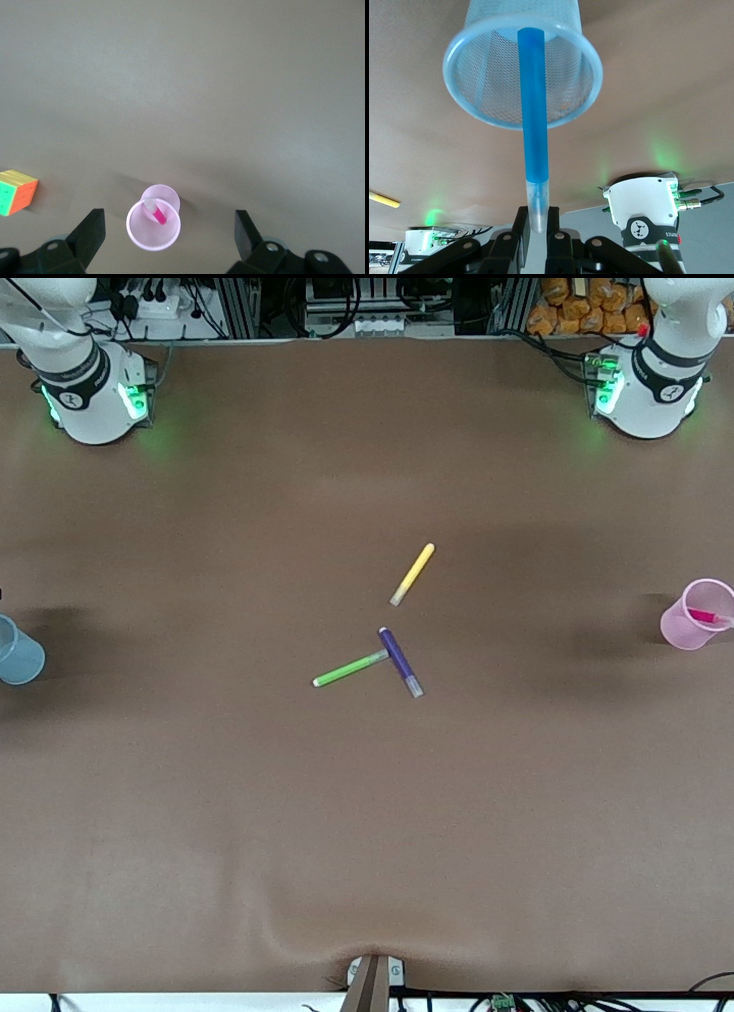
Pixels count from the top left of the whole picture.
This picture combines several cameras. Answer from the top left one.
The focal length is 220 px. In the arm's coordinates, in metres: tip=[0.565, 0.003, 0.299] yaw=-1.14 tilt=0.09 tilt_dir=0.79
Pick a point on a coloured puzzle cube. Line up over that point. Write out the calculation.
Coloured puzzle cube: pixel (17, 191)
Where the gripper would land: (184, 169)
Error right in the image ≈ -0.311 m
Error up in the image ≈ -0.031 m
Image right, in the arm's axes = (cos(yaw), sin(yaw)) = (cos(-1.14), sin(-1.14)) = (0.418, -0.909)
Image up, in the arm's axes = (-sin(yaw), cos(yaw)) = (0.909, 0.418)
Move = error right × image right + error up × image up = -0.311 × (0.418, -0.909) + (-0.031) × (0.909, 0.418) = (-0.158, 0.270) m
Goal = tip + move = (0.565, 0.003) + (-0.158, 0.270) = (0.407, 0.273) m
Distance to move = √((-0.158)² + 0.270²) = 0.313 m
Already lined up (within 0.02 m)? 0.313 ≥ 0.02, so no
